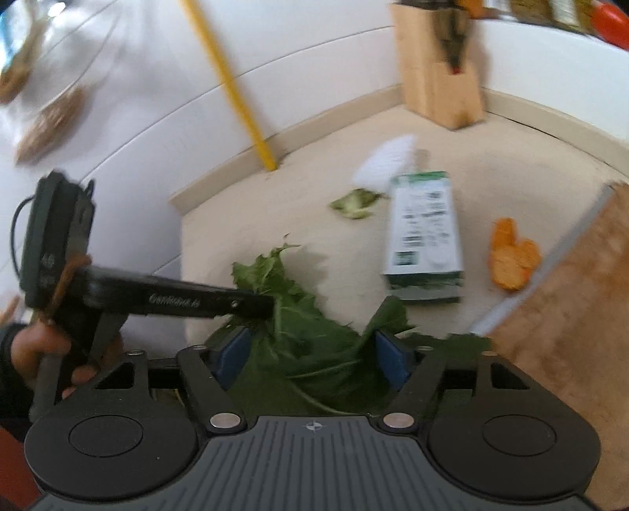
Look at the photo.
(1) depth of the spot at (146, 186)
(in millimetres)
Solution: Around 448 millimetres.
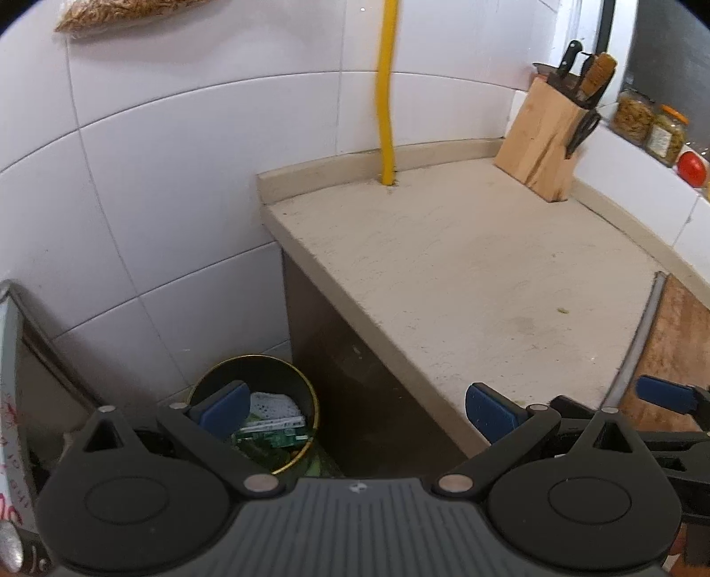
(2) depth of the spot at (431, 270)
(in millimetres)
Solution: Around 358 millimetres.
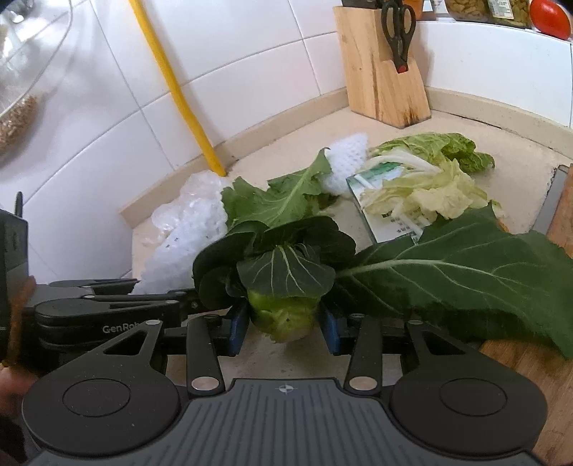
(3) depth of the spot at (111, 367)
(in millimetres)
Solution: Around 54 millimetres.
